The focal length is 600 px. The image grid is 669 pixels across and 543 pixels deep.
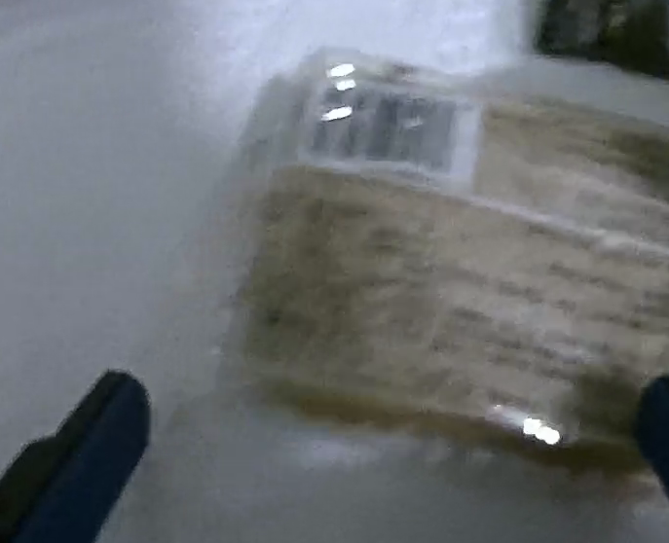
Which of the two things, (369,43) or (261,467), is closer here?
(261,467)

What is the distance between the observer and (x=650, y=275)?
11.7cm

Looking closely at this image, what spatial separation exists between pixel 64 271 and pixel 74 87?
0.070 metres

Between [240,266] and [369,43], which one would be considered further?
[369,43]

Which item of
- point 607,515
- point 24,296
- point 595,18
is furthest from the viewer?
point 595,18

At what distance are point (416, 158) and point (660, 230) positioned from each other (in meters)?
0.059

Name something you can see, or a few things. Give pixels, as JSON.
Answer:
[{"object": "clear pack", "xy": [480, 258]}]

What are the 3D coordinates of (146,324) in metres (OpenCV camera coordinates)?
(-0.044, 0.013, 0.134)

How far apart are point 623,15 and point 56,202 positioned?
0.621ft

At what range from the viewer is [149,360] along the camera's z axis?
0.129 metres

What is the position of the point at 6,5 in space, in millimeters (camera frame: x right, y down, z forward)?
(-137, -103, 199)

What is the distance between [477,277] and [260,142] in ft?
0.250

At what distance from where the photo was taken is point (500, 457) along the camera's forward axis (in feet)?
0.391

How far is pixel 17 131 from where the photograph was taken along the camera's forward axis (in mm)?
164

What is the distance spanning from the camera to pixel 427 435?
4.80 inches

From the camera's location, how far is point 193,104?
0.560 feet

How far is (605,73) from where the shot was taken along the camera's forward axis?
183 mm

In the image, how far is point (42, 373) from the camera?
0.413 ft
